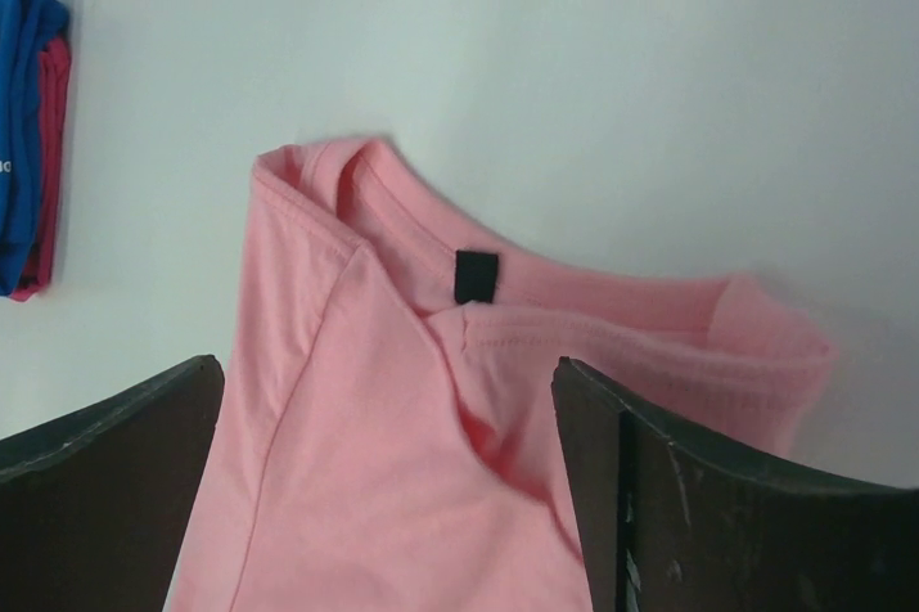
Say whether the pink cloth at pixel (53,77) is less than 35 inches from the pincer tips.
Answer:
Yes.
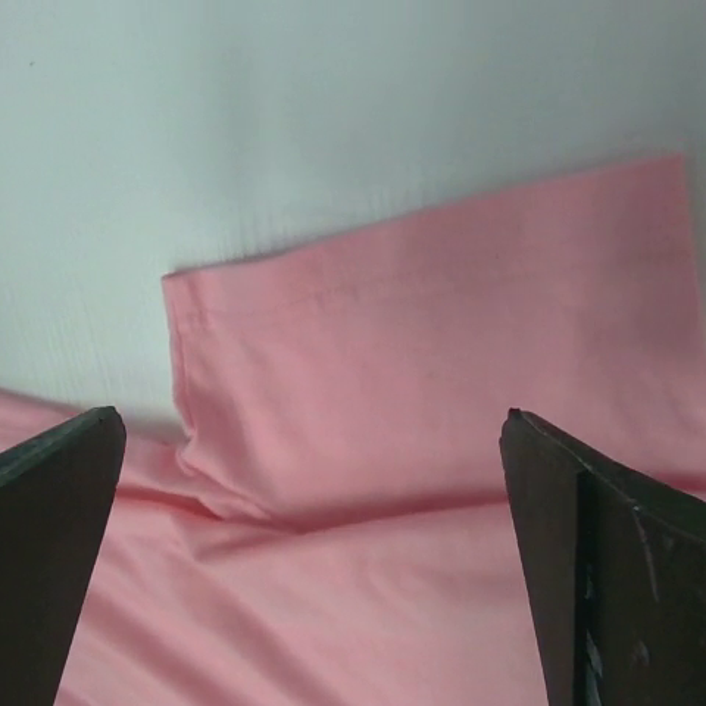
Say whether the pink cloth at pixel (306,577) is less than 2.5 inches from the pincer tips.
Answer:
No.
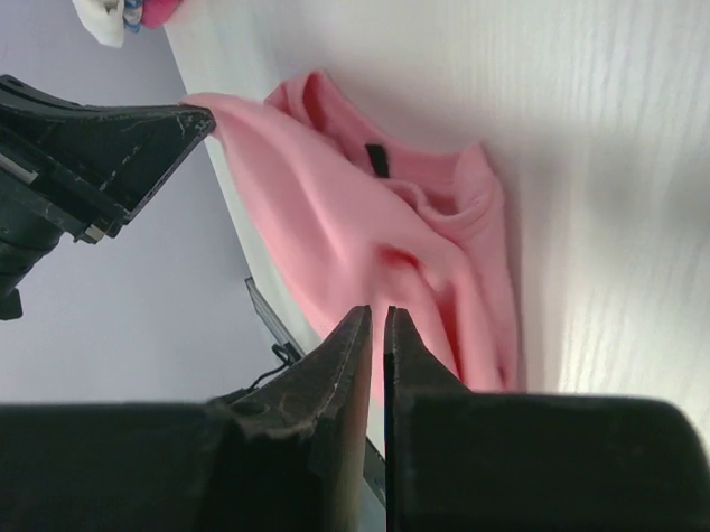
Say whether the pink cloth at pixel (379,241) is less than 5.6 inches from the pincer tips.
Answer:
Yes.
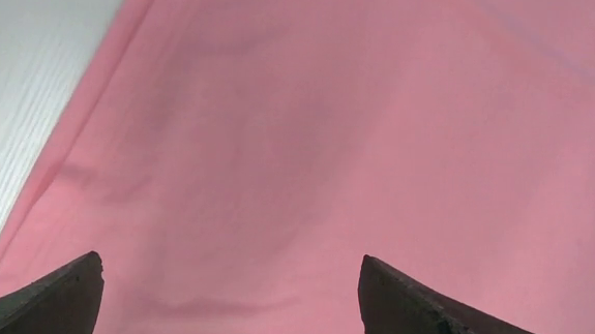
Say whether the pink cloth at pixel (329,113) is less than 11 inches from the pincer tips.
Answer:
Yes.
